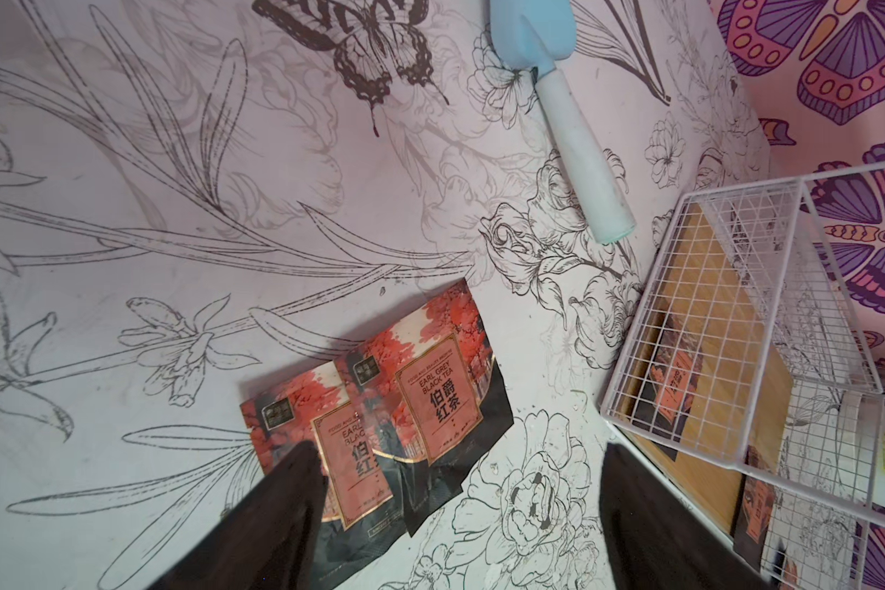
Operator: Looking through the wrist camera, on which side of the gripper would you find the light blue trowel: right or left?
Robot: right
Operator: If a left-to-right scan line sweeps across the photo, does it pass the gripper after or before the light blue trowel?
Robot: before
